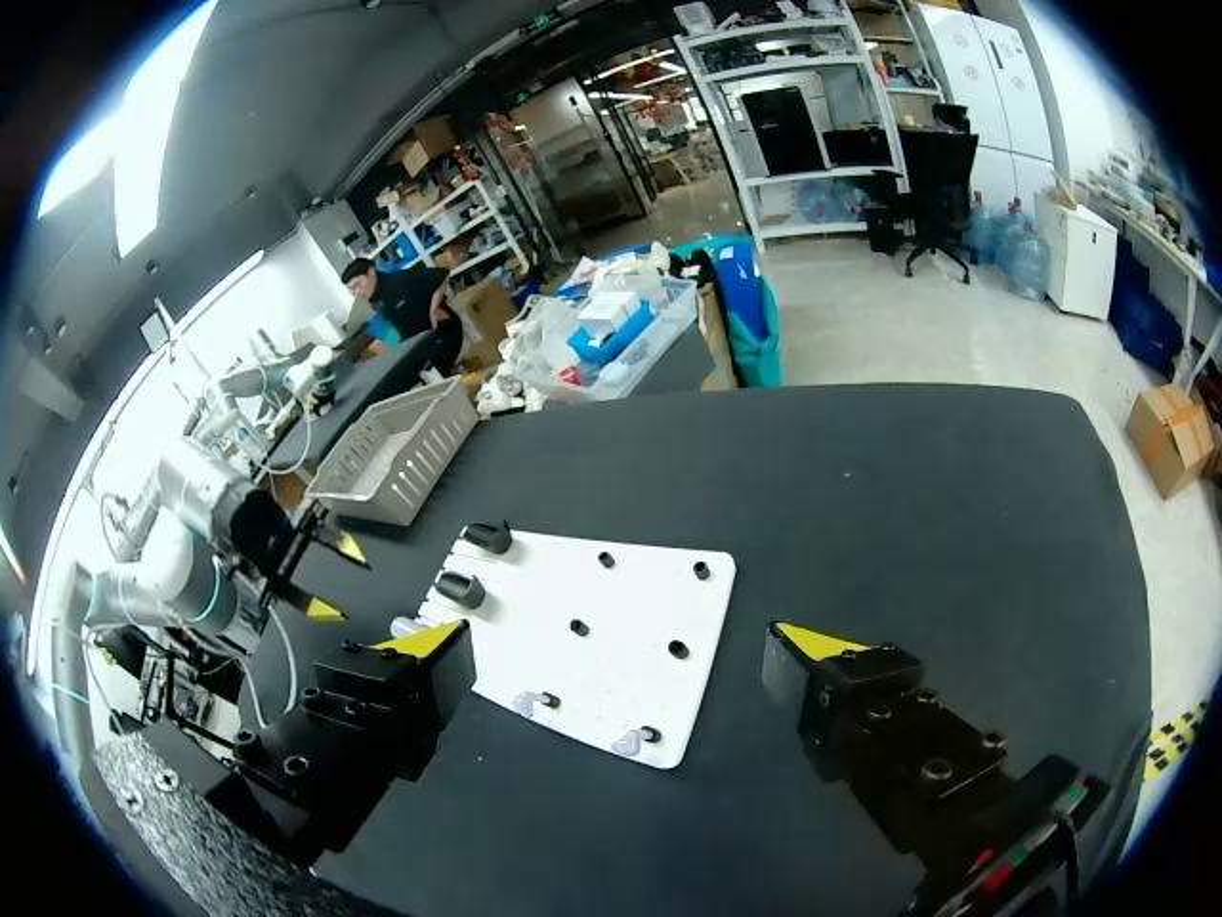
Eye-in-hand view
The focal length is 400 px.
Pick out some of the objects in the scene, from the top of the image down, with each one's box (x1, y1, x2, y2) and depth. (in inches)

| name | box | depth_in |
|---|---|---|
| cardboard box | [451, 277, 516, 373] | 102.4 |
| clear plastic bin | [516, 277, 697, 403] | 29.2 |
| cardboard box | [697, 283, 739, 390] | 41.9 |
| gray plastic basket | [306, 378, 477, 525] | 26.9 |
| white pegboard | [420, 531, 735, 768] | 10.8 |

